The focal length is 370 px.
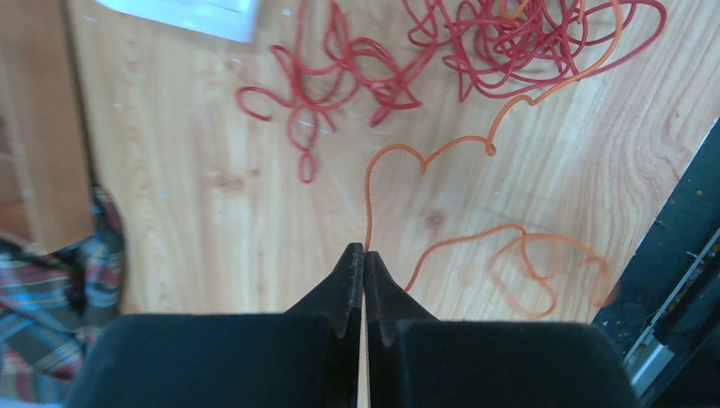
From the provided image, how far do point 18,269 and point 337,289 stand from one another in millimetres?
455

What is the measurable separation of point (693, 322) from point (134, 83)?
1.378ft

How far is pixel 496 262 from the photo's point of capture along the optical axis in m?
0.243

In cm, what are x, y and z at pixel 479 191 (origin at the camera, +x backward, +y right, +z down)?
(-22.8, 7.0, -1.0)

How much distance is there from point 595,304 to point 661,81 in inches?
5.32

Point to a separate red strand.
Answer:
[327,85]

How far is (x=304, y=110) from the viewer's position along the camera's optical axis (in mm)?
248

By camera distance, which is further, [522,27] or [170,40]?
[170,40]

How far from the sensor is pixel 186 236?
343 millimetres

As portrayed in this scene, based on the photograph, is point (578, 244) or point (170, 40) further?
point (170, 40)

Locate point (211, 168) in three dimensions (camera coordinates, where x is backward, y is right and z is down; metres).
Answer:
(-0.298, -0.126, -0.032)

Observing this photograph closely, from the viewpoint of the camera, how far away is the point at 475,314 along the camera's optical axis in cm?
26.6

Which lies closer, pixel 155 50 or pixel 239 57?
pixel 239 57

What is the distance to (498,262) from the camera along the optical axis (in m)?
0.243

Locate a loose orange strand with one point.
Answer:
(368, 195)

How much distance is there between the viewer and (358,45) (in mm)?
217

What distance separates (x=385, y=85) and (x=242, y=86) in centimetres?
10.5

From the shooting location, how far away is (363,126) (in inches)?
9.35

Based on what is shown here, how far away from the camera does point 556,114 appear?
0.196 meters
